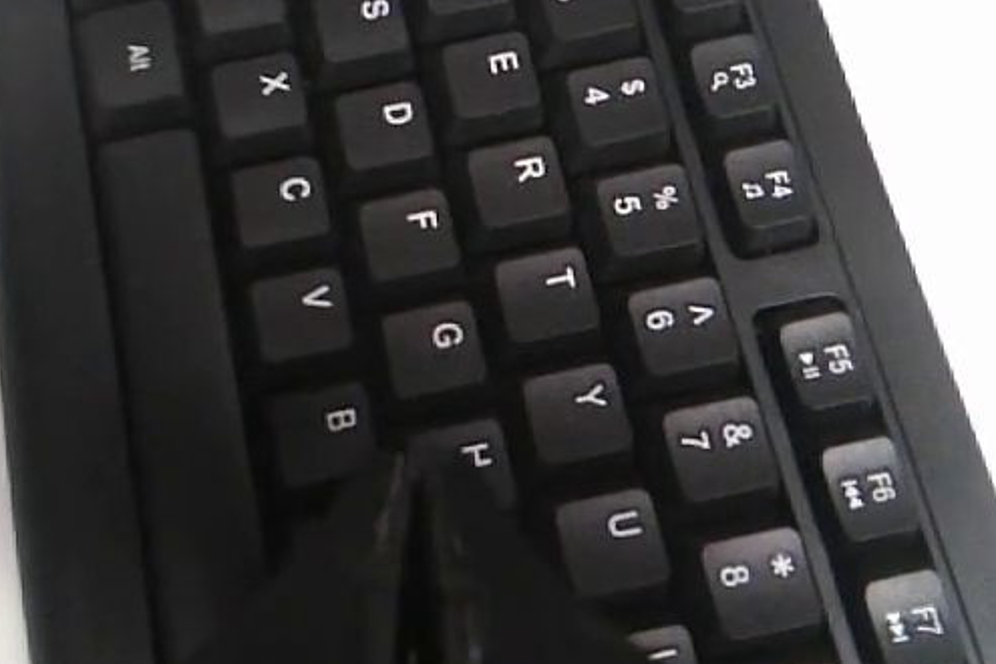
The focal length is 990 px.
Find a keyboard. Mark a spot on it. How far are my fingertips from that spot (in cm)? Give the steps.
Where the fingertips would meet: pixel (415, 577), depth ≈ 12.0 cm
Keyboard: pixel (437, 157), depth ≈ 16.4 cm
Forward = object depth − fingertip depth = 16.4 − 12.0 = 4.4 cm
Right of the fingertips ≈ 0.4 cm
Down from the fingertips ≈ -5.7 cm
Distance = √(forward² + right² + down²) = √(4.4² + 0.4² + (-5.7)²) = 7.2 cm
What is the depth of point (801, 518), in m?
0.147
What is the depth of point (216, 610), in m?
0.146
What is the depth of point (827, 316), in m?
0.152
